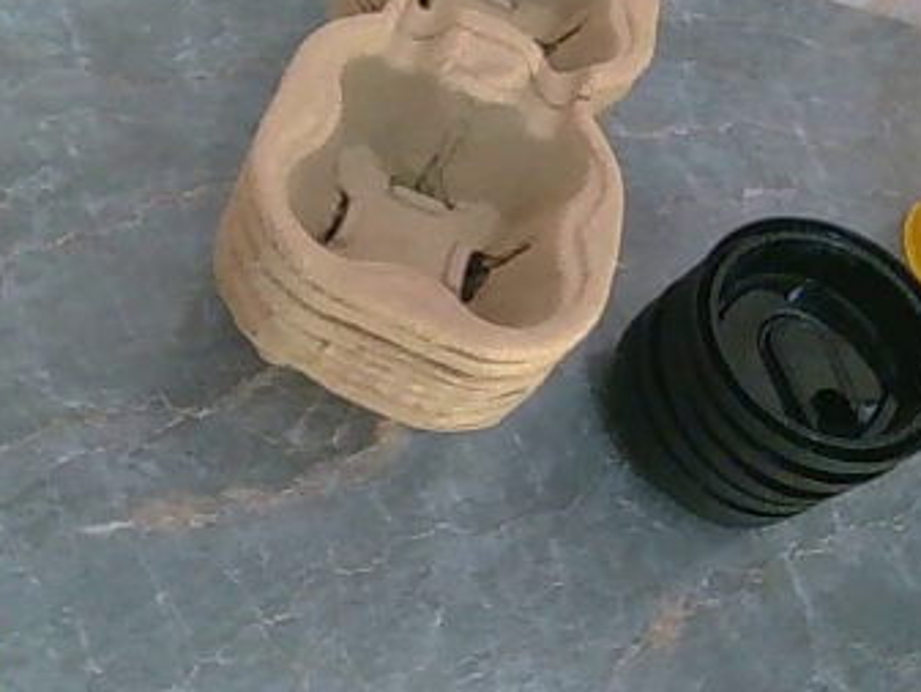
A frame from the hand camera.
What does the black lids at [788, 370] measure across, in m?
0.113m.
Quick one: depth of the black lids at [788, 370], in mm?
348mm.
